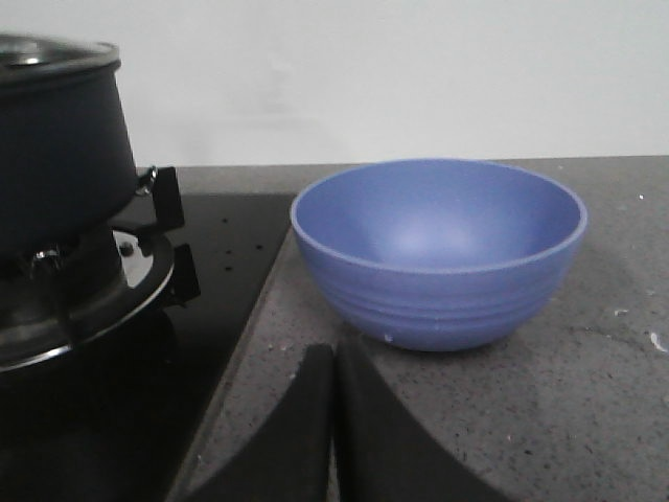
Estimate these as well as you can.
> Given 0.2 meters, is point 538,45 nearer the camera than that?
No
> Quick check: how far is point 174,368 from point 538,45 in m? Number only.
0.452
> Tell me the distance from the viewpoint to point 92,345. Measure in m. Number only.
0.283
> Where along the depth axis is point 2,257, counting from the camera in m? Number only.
0.254
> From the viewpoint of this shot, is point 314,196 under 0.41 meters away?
Yes
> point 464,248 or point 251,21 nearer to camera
point 464,248
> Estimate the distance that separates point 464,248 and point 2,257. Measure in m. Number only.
0.263
